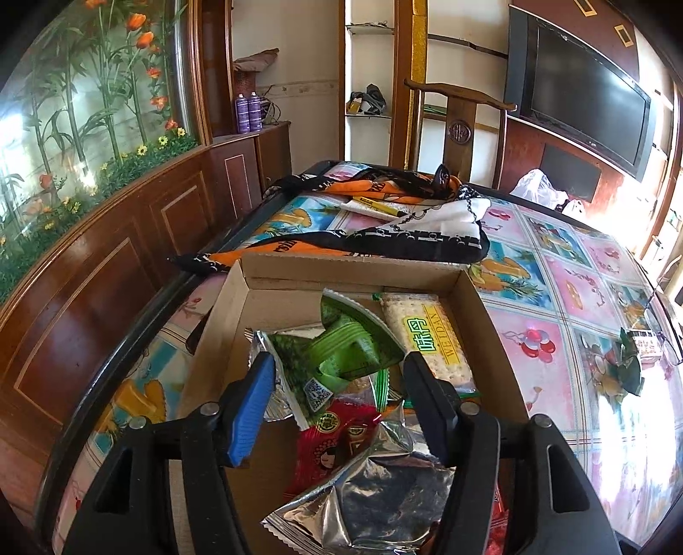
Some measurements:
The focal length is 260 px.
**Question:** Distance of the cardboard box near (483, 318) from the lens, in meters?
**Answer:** ~0.185 meters

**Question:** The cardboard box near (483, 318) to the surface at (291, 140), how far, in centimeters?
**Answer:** ~162.8 centimeters

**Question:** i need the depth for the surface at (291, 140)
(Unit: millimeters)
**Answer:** ~1444 millimeters

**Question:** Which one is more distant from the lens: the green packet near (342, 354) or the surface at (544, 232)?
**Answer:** the surface at (544, 232)

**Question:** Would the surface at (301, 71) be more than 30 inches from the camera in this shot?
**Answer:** yes

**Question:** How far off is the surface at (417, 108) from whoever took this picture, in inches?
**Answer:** ~31.3 inches

